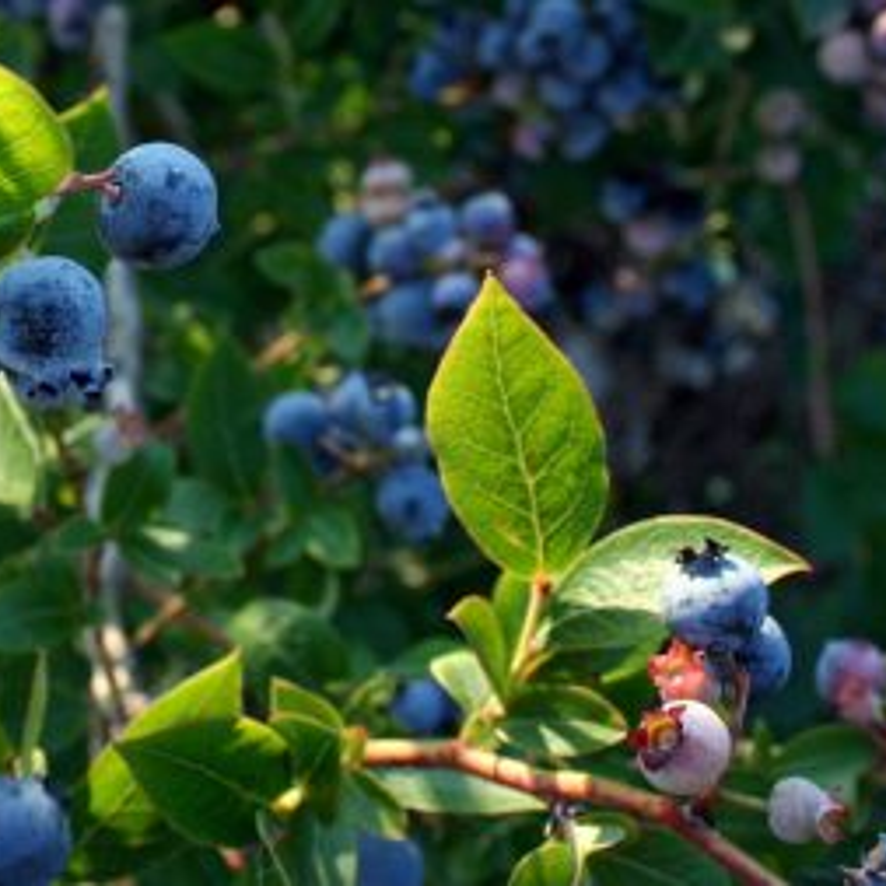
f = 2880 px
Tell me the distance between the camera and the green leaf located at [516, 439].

36.9 cm from the camera.

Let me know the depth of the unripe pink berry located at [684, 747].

The camera is 35.5 cm from the unripe pink berry located at [684, 747].

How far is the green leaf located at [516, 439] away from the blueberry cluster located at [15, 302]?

About 7.2 cm apart.

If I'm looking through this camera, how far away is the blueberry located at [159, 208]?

Around 34.7 cm.

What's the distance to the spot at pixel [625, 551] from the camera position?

37.8 cm or so.

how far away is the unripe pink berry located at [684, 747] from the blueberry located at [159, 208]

roughly 9.3 cm

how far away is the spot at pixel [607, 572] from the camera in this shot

The camera is 38.0 cm from the spot at pixel [607, 572].

